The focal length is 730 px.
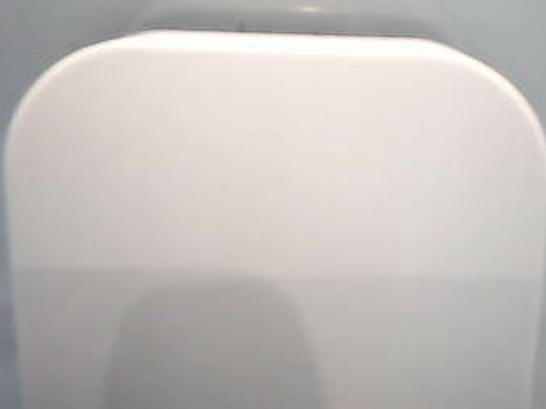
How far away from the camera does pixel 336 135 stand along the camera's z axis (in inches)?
3.21

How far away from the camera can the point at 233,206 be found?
84mm

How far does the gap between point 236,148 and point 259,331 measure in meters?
0.02

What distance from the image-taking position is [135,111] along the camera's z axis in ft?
0.27

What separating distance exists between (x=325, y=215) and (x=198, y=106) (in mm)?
19

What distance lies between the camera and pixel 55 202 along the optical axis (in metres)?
0.09

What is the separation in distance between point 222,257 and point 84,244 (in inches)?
0.62

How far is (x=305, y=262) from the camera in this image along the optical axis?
0.09m

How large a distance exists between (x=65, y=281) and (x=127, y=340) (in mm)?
10

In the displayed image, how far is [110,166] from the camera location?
8.3cm

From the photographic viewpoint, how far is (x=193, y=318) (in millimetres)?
89

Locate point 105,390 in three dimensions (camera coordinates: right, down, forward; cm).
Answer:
(-2.0, 2.3, 9.2)

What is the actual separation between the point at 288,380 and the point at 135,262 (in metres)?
0.02

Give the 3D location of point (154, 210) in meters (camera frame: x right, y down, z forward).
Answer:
(-0.013, 0.001, 0.085)

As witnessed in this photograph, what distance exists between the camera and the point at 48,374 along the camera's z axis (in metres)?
0.09

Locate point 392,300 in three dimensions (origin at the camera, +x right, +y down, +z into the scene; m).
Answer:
(0.014, 0.012, 0.087)

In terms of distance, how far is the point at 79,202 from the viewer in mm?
85
